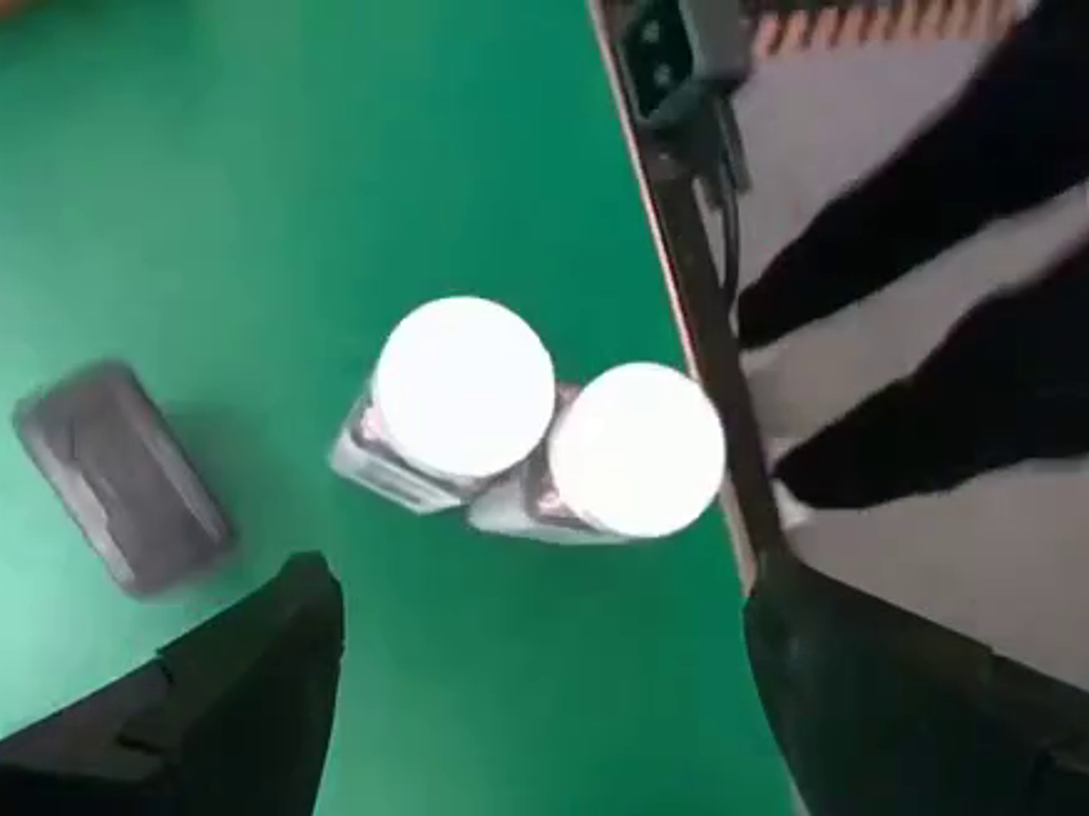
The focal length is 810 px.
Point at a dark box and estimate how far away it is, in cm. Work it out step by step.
Location: (125, 473)
Edge pixels: (59, 381), (191, 580)
Apparent span = sqrt((191 - 59)^2 + (580 - 381)^2) = 239 px
Physical span ≈ 5.9 cm
Distance = focal length * physical span / apparent span = 810 * 5.9 / 239 = 20.0 cm
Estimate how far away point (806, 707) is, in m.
0.089
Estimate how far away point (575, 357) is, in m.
0.327
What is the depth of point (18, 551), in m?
0.266
